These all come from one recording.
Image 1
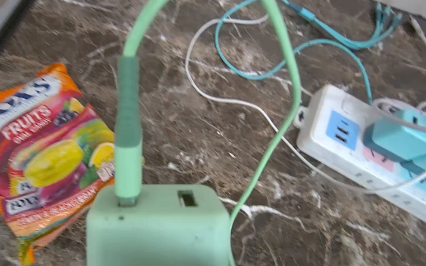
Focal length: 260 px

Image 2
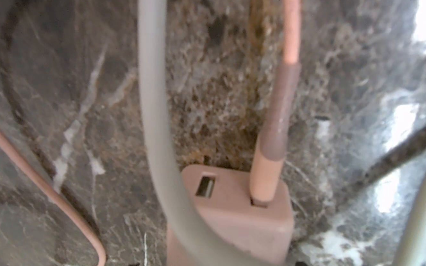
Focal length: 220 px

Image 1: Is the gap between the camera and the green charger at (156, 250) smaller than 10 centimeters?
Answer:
yep
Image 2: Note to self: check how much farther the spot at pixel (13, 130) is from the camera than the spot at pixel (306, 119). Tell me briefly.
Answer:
Around 2.5 centimeters, I think.
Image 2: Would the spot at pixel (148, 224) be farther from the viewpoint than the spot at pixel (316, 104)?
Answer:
yep
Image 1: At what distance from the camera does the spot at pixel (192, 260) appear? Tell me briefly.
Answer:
About 7.1 centimeters.
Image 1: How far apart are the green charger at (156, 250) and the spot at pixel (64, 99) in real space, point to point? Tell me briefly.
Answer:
Around 21.9 centimeters.
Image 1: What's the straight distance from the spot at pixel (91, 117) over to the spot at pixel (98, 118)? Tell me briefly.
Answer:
Roughly 0.7 centimeters.
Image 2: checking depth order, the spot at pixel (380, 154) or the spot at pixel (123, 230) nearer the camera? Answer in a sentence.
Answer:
The spot at pixel (380, 154) is closer.
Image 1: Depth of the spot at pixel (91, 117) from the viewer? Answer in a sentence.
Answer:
The depth is 23.9 centimeters.
